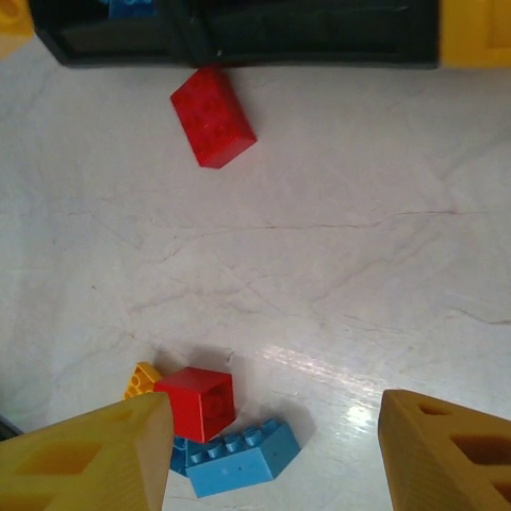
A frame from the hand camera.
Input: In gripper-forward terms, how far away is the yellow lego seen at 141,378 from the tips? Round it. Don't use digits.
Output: fifteen centimetres
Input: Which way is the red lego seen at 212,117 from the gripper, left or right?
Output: left
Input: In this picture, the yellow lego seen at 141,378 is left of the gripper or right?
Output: left
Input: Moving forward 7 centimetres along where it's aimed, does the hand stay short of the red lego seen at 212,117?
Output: yes
